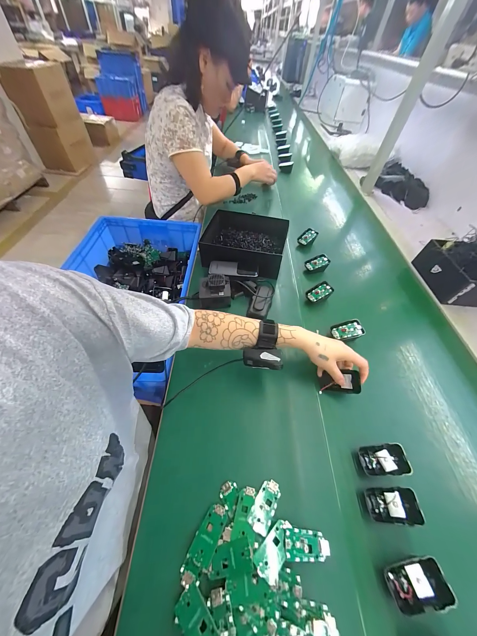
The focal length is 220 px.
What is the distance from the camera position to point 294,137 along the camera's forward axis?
1.599 m

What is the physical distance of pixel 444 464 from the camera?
0.383 meters

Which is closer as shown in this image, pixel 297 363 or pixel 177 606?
pixel 177 606

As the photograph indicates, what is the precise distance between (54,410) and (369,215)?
56.58 inches

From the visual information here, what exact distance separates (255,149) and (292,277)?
113.3cm

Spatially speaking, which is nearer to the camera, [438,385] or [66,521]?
[66,521]

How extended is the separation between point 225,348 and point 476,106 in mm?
1370

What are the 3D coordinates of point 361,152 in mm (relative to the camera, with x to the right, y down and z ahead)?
(669, -906, 1194)

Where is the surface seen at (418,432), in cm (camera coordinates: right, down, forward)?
(33.9, 21.6, 41.2)

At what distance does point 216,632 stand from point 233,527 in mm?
88

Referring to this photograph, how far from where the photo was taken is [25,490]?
154 millimetres

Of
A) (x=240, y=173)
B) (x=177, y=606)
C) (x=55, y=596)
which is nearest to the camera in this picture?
(x=55, y=596)

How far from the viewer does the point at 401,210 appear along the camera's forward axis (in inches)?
40.29

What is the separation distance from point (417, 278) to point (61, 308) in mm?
885

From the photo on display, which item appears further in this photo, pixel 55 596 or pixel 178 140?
pixel 178 140

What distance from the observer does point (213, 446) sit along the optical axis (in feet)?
1.253

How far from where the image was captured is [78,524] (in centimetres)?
19.9

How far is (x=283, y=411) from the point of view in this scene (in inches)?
16.50

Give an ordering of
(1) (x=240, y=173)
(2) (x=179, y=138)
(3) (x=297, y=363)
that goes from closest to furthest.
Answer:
(3) (x=297, y=363), (2) (x=179, y=138), (1) (x=240, y=173)

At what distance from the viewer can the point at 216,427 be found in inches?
15.75

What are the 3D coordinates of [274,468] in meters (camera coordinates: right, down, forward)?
(0.060, 0.248, 0.360)

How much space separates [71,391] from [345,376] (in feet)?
1.436

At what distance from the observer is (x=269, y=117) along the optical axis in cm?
200.6
